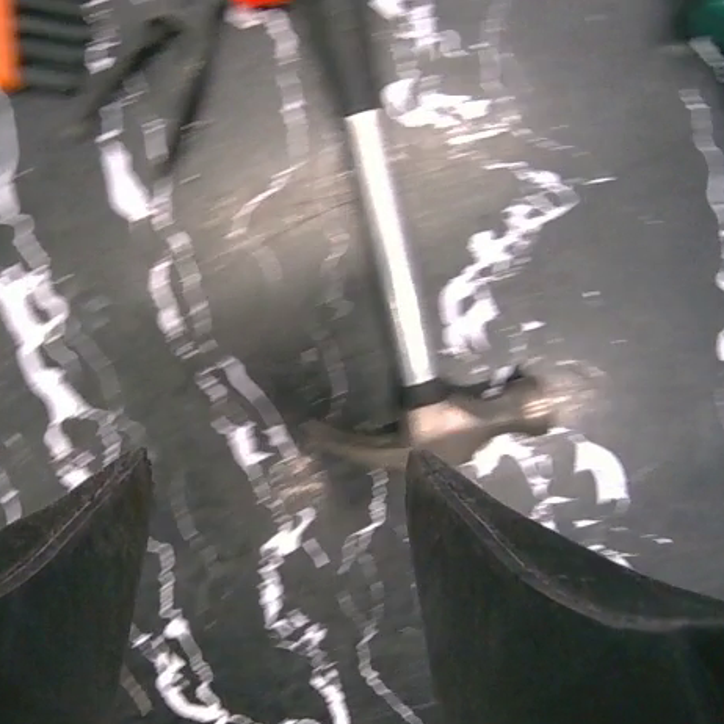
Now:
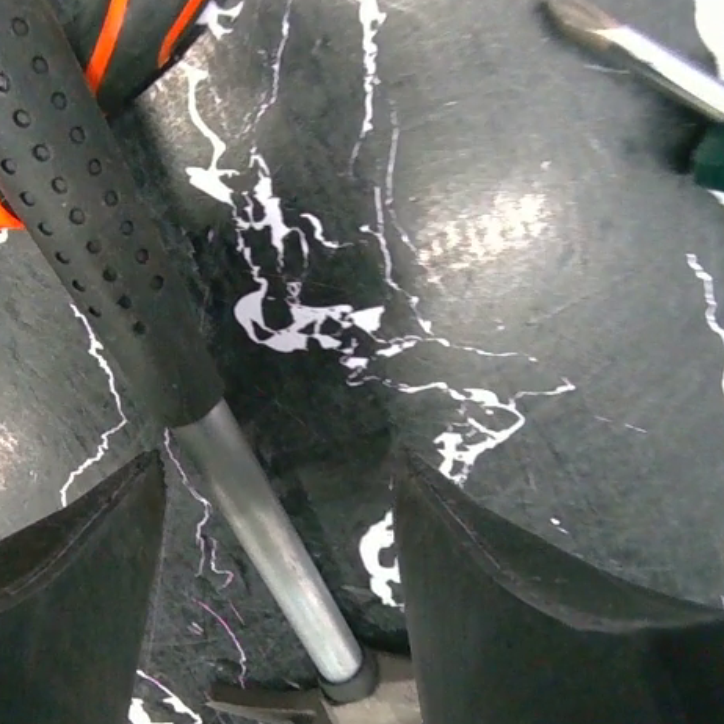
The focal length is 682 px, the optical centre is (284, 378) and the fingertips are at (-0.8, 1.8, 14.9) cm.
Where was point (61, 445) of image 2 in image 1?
[249, 179]
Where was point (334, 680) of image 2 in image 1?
[413, 383]
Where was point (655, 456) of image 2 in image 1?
[666, 248]
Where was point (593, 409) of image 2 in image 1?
[621, 199]
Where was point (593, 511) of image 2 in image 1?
[620, 289]
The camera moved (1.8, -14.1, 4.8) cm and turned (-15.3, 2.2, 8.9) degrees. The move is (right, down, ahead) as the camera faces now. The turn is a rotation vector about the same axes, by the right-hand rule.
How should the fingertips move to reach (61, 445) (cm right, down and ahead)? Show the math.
In image 1: (249, 179)
Lens distortion: small
With the camera's turn undone = (249, 179) rotated by (15.3, -2.2, -8.9) degrees = (167, -30)
Shift in y = -30 − 445 = -475 px
Pixels from centre = -30 − 378 = -408 px
Depth = (focal length × move down − pixels from centre × move ahead) ÷ shift = (682 × (-14.1) − (-408) × 4.8) ÷ (-475) = (-9616.2 − (-1958.4)) ÷ (-475) = -7657.8 ÷ (-475) = 16.1 cm
Right of the camera = (x − centre x) × depth ÷ focal length = (61 − 284) × 16.1 ÷ 682 = -5.3 cm
Down from the camera = (y − centre y) × depth ÷ focal length = (445 − 378) × 16.1 ÷ 682 = 1.6 cm
From the fingertips = (right, down, depth) − fingertips = (-5.3, 1.6, 16.1) − (-0.8, 1.8, 14.9) = (-4.5, -0.2, 1.2) cm
Between the fingers? maybe
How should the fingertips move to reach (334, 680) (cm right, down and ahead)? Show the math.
In image 1: (413, 383)
Lens distortion: small
With the camera's turn undone = (413, 383) rotated by (15.3, -2.2, -8.9) degrees = (375, 179)
Shift in y = 179 − 680 = -501 px
Pixels from centre = 179 − 378 = -199 px
Depth = (focal length × move down − pixels from centre × move ahead) ÷ shift = (682 × (-14.1) − (-199) × 4.8) ÷ (-501) = (-9616.2 − (-955.2)) ÷ (-501) = -8661 ÷ (-501) = 17.3 cm
Right of the camera = (x − centre x) × depth ÷ focal length = (334 − 284) × 17.3 ÷ 682 = 1.3 cm
Down from the camera = (y − centre y) × depth ÷ focal length = (680 − 378) × 17.3 ÷ 682 = 7.7 cm
From the fingertips = (right, down, depth) − fingertips = (1.3, 7.7, 17.3) − (-0.8, 1.8, 14.9) = (2.1, 5.9, 2.4) cm
Between the fingers? no
